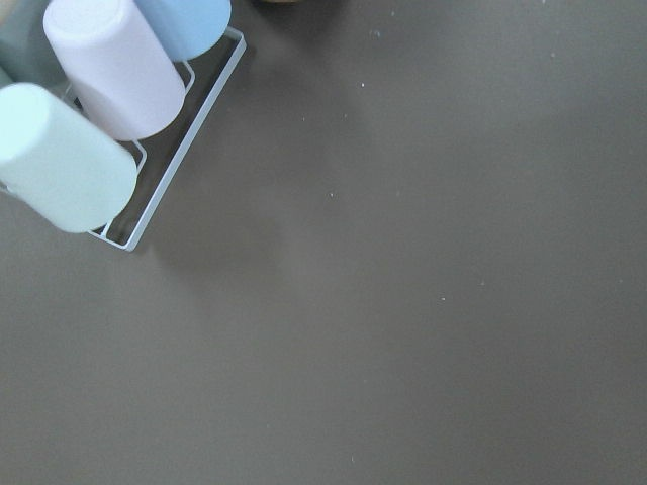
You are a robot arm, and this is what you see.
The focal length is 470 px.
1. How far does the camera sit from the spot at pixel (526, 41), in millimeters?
445 mm from the camera.
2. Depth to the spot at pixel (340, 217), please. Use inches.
About 16.6 in from the camera.
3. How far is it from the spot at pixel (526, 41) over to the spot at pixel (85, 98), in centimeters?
It's about 38.7 cm.
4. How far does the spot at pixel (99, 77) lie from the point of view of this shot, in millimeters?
Roughly 303 mm.
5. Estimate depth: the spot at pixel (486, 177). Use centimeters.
Depth: 42.2 cm.
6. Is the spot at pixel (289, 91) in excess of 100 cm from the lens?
no
